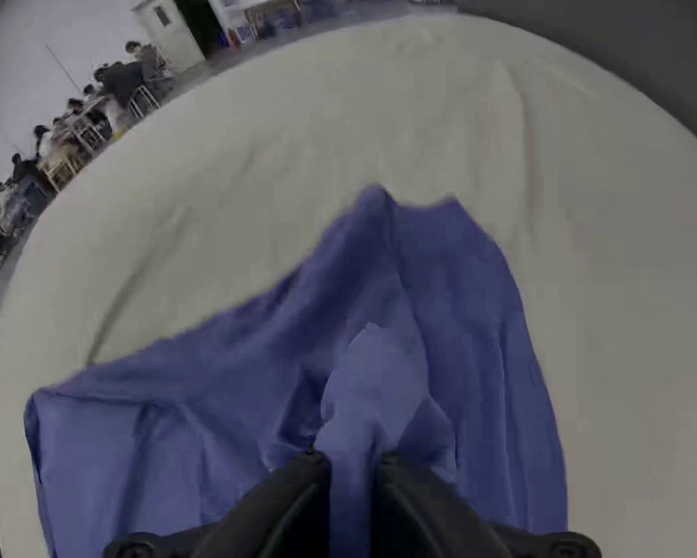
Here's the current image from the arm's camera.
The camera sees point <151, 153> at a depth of 0.501 metres.
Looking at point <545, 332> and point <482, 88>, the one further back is point <482, 88>.
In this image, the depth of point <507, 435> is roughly 0.128 metres.
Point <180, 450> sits 0.122 metres from the camera.
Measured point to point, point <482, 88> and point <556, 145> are 0.158 metres apart.
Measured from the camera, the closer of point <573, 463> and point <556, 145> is point <573, 463>.
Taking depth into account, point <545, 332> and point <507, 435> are 0.069 metres apart.
